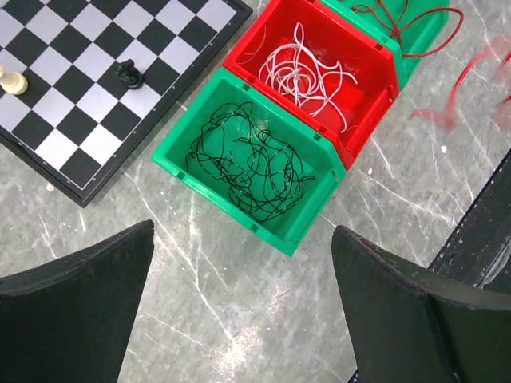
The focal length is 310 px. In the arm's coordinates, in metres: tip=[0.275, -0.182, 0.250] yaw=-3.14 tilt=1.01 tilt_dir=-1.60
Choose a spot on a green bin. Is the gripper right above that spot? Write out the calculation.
Green bin: at (318, 189)
Spot straight below the gripper: (240, 232)
Offset right in the picture ≈ 0.085 m
Offset up in the picture ≈ 0.049 m
Picture right, in the arm's axes = (cos(yaw), sin(yaw)) = (cos(-3.14), sin(-3.14)) = (-1.000, -0.002)
Picture up, in the arm's axes = (-sin(yaw), cos(yaw)) = (0.002, -1.000)
Move = offset right × picture right + offset up × picture up = 0.085 × (-1.000, -0.002) + 0.049 × (0.002, -1.000) = (-0.085, -0.049) m
Target = tip + move = (0.275, -0.182) + (-0.085, -0.049) = (0.190, -0.231) m
Length of the move = √((-0.085)² + (-0.049)²) = 0.098 m
Lined up (within 0.02 m)? 0.098 ≥ 0.02, so no
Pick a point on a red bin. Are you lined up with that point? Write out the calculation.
Red bin: at (334, 41)
Spot straight below the gripper: (240, 232)
Offset right in the picture ≈ 0.102 m
Offset up in the picture ≈ 0.219 m
Picture right, in the arm's axes = (cos(yaw), sin(yaw)) = (cos(-3.14), sin(-3.14)) = (-1.000, -0.002)
Picture up, in the arm's axes = (-sin(yaw), cos(yaw)) = (0.002, -1.000)
Move = offset right × picture right + offset up × picture up = 0.102 × (-1.000, -0.002) + 0.219 × (0.002, -1.000) = (-0.102, -0.219) m
Target = tip + move = (0.275, -0.182) + (-0.102, -0.219) = (0.173, -0.401) m
Length of the move = √((-0.102)² + (-0.219)²) = 0.242 m
Lined up (within 0.02 m)? 0.242 ≥ 0.02, so no
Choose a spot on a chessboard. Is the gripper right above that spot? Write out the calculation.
Chessboard: at (77, 123)
Spot straight below the gripper: (240, 232)
Offset right in the picture ≈ -0.194 m
Offset up in the picture ≈ 0.122 m
Picture right, in the arm's axes = (cos(yaw), sin(yaw)) = (cos(-3.14), sin(-3.14)) = (-1.000, -0.002)
Picture up, in the arm's axes = (-sin(yaw), cos(yaw)) = (0.002, -1.000)
Move = offset right × picture right + offset up × picture up = -0.194 × (-1.000, -0.002) + 0.122 × (0.002, -1.000) = (0.194, -0.122) m
Target = tip + move = (0.275, -0.182) + (0.194, -0.122) = (0.469, -0.304) m
Length of the move = √(0.194² + (-0.122)²) = 0.229 m
Lined up (within 0.02 m)? 0.229 ≥ 0.02, so no
